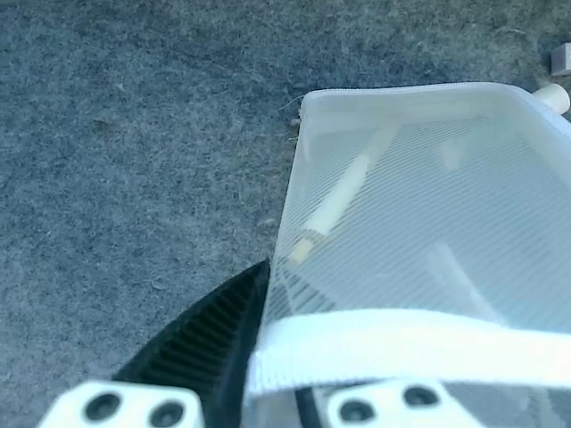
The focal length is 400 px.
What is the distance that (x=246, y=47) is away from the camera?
0.26 metres

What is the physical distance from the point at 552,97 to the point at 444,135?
0.225ft

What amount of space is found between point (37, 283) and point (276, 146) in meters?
0.19

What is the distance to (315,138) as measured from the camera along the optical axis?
24.8 cm

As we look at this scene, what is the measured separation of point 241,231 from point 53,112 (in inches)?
5.75

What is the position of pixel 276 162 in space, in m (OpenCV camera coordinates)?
(-0.006, -0.034, 0.263)

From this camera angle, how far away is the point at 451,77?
25.1cm

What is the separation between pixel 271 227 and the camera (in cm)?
26.7

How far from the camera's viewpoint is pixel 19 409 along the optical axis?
0.946 feet

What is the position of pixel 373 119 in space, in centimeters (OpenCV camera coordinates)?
(5.3, -5.8, 24.4)

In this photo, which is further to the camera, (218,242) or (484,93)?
(218,242)

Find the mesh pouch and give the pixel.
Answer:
(419, 215)

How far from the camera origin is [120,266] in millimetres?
275

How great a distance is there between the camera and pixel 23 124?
0.27m

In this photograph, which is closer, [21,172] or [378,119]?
[378,119]

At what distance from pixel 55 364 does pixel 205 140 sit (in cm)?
19.0

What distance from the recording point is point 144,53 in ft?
0.85
